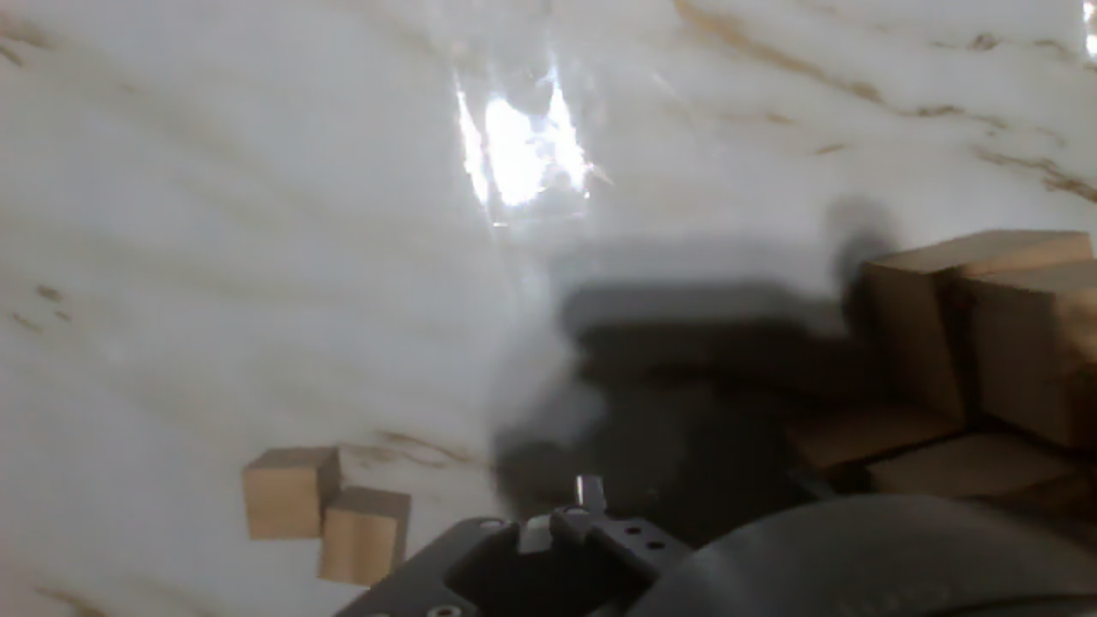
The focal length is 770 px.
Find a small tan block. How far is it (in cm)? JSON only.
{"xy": [292, 479], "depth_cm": 31.0}
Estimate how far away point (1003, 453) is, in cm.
25.1
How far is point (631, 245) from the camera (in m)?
0.331
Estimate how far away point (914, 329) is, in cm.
29.5
